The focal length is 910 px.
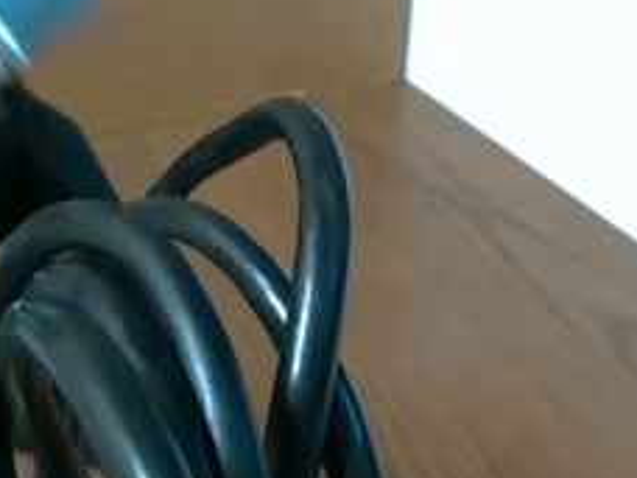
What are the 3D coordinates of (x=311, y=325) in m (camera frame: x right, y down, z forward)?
(-0.001, 0.009, 0.091)

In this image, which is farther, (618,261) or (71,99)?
(71,99)

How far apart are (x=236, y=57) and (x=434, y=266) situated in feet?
1.305

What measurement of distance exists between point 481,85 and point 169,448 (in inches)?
39.53

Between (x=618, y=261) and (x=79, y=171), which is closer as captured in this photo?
(x=79, y=171)

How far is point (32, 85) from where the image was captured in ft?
3.219

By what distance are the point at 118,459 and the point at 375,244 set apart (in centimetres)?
77.9

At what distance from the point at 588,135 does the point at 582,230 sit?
0.095 metres

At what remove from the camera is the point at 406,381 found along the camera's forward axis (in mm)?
686

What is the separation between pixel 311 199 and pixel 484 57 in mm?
964

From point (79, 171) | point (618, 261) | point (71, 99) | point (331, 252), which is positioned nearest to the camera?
point (331, 252)

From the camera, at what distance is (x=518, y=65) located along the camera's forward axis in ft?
3.196

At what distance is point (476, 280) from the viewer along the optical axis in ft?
2.621

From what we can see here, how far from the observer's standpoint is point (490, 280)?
799mm

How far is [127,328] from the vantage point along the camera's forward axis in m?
0.086

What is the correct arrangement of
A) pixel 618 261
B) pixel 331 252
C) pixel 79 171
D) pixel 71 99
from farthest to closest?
1. pixel 71 99
2. pixel 618 261
3. pixel 79 171
4. pixel 331 252

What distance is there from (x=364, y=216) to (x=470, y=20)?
287mm

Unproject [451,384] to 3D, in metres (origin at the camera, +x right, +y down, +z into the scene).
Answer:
(0.098, 0.110, 0.686)

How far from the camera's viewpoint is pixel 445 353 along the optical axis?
71.6cm

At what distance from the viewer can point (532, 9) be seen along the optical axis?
0.940 meters

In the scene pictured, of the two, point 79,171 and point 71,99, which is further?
point 71,99

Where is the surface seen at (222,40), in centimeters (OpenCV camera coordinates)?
(-11.3, -22.5, 105.3)

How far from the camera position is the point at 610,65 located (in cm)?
85.8
